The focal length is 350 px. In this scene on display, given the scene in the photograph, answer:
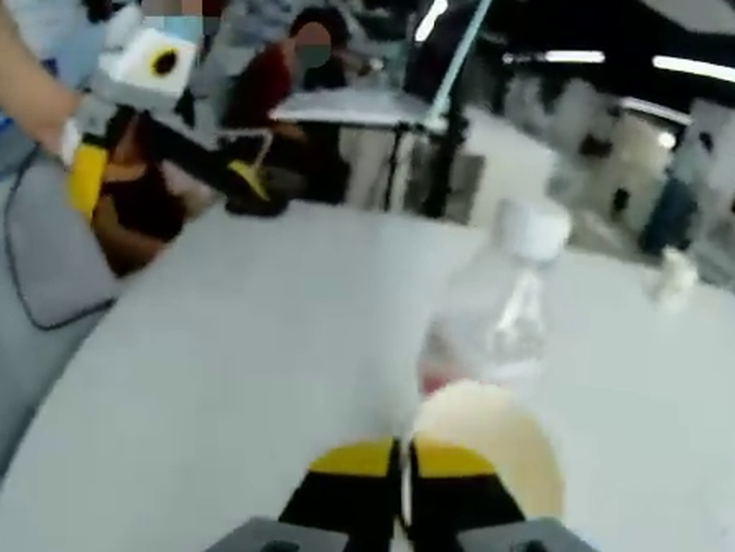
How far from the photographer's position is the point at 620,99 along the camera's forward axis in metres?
3.310

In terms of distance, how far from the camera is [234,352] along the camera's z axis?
26.8 cm

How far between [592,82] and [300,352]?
4885 mm

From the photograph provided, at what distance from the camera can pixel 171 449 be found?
18.5 centimetres

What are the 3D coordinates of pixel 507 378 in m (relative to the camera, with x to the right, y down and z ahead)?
(0.063, 0.047, 0.144)

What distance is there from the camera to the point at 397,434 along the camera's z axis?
0.733 ft

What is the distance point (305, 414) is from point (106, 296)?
0.804ft

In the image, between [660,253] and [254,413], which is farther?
[660,253]

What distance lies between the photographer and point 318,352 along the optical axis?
0.924 ft

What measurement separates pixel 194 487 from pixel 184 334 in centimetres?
14.2

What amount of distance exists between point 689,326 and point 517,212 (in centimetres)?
53.8

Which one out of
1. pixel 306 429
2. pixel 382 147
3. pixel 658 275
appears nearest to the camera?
pixel 306 429

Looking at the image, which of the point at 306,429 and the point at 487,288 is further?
the point at 306,429

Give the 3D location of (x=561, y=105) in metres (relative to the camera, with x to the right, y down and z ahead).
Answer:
(2.382, -2.177, 3.516)

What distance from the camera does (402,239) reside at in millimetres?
471

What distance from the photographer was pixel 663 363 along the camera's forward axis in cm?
30.2

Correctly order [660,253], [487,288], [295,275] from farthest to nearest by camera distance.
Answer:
[660,253] → [295,275] → [487,288]

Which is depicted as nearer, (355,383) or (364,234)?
(355,383)

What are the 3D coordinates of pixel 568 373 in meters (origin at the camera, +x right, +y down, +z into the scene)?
(0.191, 0.094, 0.286)

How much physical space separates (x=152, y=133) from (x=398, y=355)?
281 mm

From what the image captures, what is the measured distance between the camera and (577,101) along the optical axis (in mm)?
3444

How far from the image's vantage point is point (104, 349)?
0.240 m

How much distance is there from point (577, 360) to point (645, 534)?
19.5 centimetres
